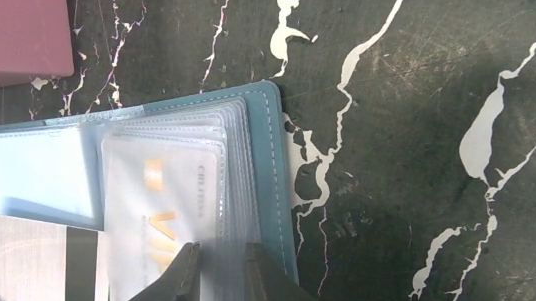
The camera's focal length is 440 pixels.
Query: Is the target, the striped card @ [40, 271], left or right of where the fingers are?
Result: Looks like left.
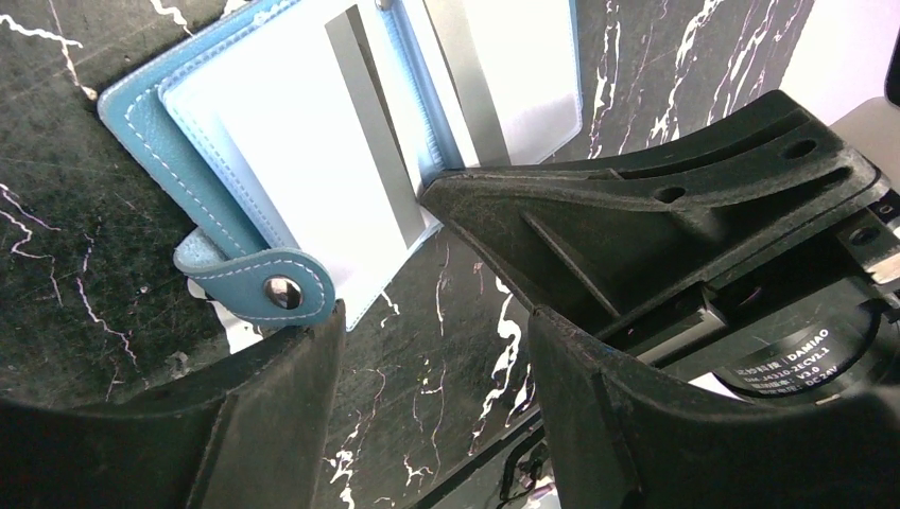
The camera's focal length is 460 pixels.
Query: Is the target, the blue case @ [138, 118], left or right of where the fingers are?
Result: Looks like left.
